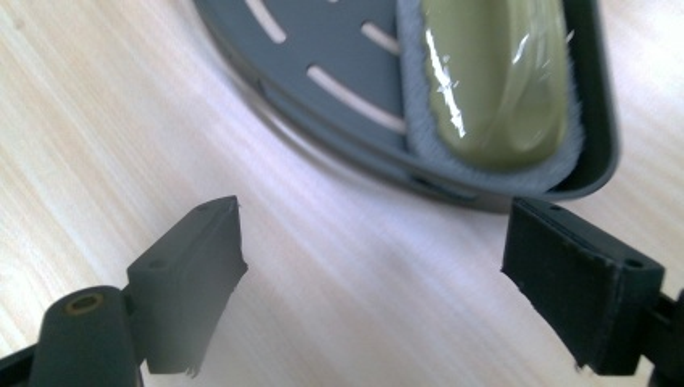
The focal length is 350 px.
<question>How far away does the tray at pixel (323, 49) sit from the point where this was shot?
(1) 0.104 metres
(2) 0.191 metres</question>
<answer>2</answer>
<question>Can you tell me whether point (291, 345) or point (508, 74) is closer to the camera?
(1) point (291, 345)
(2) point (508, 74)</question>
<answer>2</answer>
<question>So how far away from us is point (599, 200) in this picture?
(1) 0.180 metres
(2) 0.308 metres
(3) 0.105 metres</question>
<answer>1</answer>
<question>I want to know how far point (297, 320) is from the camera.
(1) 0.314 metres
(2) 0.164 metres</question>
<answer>2</answer>
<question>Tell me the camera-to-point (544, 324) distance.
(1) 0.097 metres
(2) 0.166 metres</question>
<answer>2</answer>
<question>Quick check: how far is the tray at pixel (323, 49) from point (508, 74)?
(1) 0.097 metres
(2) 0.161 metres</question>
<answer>1</answer>
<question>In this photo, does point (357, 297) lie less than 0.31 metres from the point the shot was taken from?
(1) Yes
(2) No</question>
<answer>1</answer>
